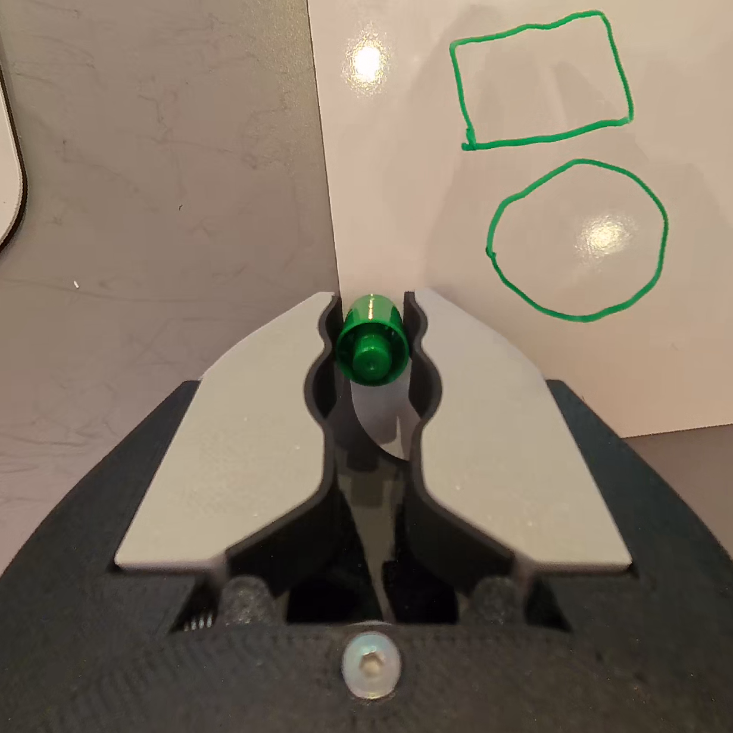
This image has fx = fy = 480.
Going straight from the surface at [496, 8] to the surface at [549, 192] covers 70 mm.
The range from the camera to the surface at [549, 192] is 152 mm.
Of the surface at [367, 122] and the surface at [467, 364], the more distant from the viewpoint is the surface at [367, 122].
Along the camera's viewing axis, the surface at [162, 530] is 68 mm out.
